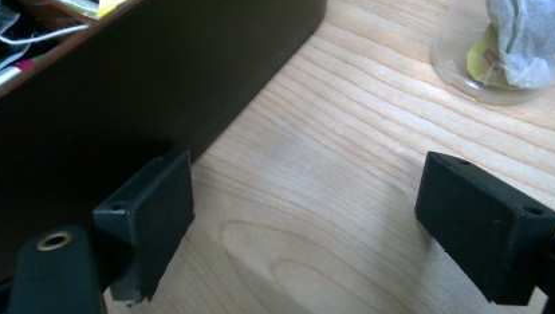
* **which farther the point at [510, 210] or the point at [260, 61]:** The point at [260, 61].
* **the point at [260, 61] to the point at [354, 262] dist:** 79 millimetres.
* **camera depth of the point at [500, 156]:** 111 millimetres.
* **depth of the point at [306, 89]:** 127 millimetres.
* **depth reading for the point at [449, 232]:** 76 millimetres.
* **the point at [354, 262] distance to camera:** 93 millimetres.
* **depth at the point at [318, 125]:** 118 millimetres.
